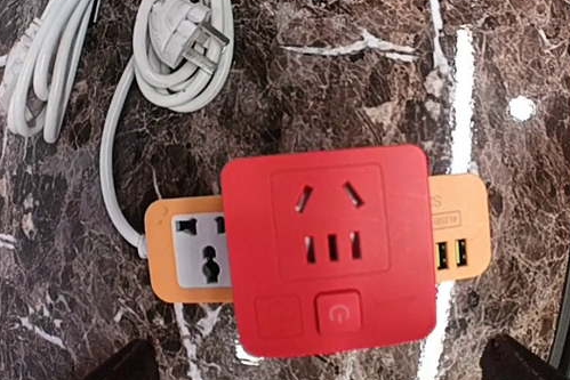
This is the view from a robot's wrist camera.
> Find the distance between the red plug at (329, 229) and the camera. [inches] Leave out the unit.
4.2
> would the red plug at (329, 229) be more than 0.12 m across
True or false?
false
